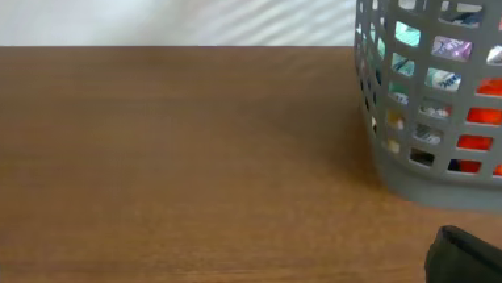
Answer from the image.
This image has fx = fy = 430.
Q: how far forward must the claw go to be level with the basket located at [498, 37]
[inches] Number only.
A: 6.7
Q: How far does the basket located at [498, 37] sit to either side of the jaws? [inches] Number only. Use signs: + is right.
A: +6.4
